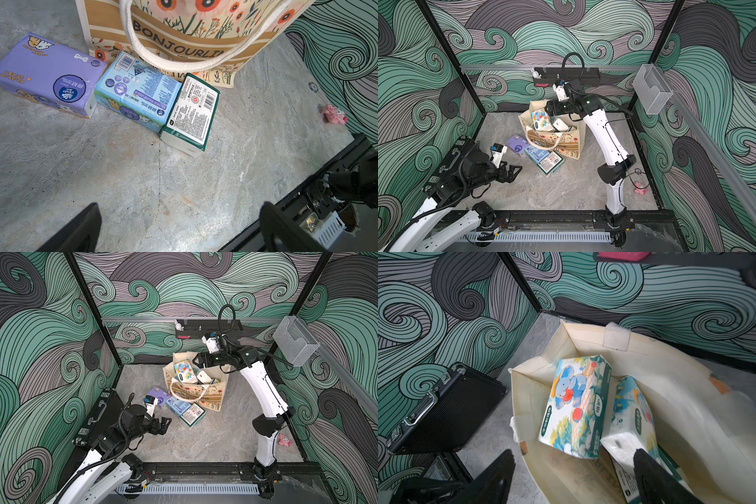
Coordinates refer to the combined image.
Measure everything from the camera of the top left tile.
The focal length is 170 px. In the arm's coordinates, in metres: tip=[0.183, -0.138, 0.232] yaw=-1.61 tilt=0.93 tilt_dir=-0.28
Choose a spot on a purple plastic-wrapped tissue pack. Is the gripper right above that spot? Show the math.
Purple plastic-wrapped tissue pack: at (47, 77)
Where the gripper would land: (140, 197)
Gap right in the picture ≈ -0.171 m
Gap up in the picture ≈ 0.167 m
Picture right, in the arm's axes = (cos(yaw), sin(yaw)) = (cos(-1.61), sin(-1.61)) = (-0.039, -0.999)
Picture up, in the arm's axes = (-sin(yaw), cos(yaw)) = (0.999, -0.039)
Move = gap right * picture right + gap up * picture up = -0.171 * (-0.039, -0.999) + 0.167 * (0.999, -0.039) = (0.174, 0.164) m
New position = tip + move = (0.183, -0.138) + (0.174, 0.164) = (0.357, 0.026) m
Distance to move = sqrt(0.174^2 + 0.164^2) = 0.239 m
Lined up (within 0.02 m)? 0.239 >= 0.02, so no
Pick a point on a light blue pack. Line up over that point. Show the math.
Light blue pack: at (136, 93)
Where the gripper would land: (140, 197)
Gap right in the picture ≈ -0.029 m
Gap up in the picture ≈ 0.163 m
Picture right, in the arm's axes = (cos(yaw), sin(yaw)) = (cos(-1.61), sin(-1.61)) = (-0.039, -0.999)
Picture up, in the arm's axes = (-sin(yaw), cos(yaw)) = (0.999, -0.039)
Move = gap right * picture right + gap up * picture up = -0.029 * (-0.039, -0.999) + 0.163 * (0.999, -0.039) = (0.164, 0.023) m
New position = tip + move = (0.183, -0.138) + (0.164, 0.023) = (0.347, -0.115) m
Distance to move = sqrt(0.164^2 + 0.023^2) = 0.166 m
Lined up to begin with (within 0.02 m)? 0.166 >= 0.02, so no
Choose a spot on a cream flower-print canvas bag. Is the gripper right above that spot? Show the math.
Cream flower-print canvas bag: at (202, 13)
Where the gripper would land: (140, 197)
Gap right in the picture ≈ 0.044 m
Gap up in the picture ≈ 0.219 m
Picture right, in the arm's axes = (cos(yaw), sin(yaw)) = (cos(-1.61), sin(-1.61)) = (-0.039, -0.999)
Picture up, in the arm's axes = (-sin(yaw), cos(yaw)) = (0.999, -0.039)
Move = gap right * picture right + gap up * picture up = 0.044 * (-0.039, -0.999) + 0.219 * (0.999, -0.039) = (0.217, -0.052) m
New position = tip + move = (0.183, -0.138) + (0.217, -0.052) = (0.400, -0.190) m
Distance to move = sqrt(0.217^2 + (-0.052)^2) = 0.223 m
Lined up (within 0.02 m)? 0.223 >= 0.02, so no
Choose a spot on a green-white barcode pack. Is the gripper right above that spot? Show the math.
Green-white barcode pack: at (193, 113)
Where the gripper would land: (140, 197)
Gap right in the picture ≈ 0.081 m
Gap up in the picture ≈ 0.139 m
Picture right, in the arm's axes = (cos(yaw), sin(yaw)) = (cos(-1.61), sin(-1.61)) = (-0.039, -0.999)
Picture up, in the arm's axes = (-sin(yaw), cos(yaw)) = (0.999, -0.039)
Move = gap right * picture right + gap up * picture up = 0.081 * (-0.039, -0.999) + 0.139 * (0.999, -0.039) = (0.136, -0.086) m
New position = tip + move = (0.183, -0.138) + (0.136, -0.086) = (0.319, -0.224) m
Distance to move = sqrt(0.136^2 + (-0.086)^2) = 0.161 m
Lined up (within 0.02 m)? 0.161 >= 0.02, so no
